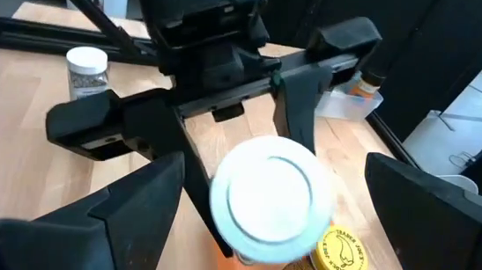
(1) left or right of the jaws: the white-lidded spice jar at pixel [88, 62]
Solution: Left.
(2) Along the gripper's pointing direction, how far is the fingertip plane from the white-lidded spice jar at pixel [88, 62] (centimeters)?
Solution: 24.5 centimeters.
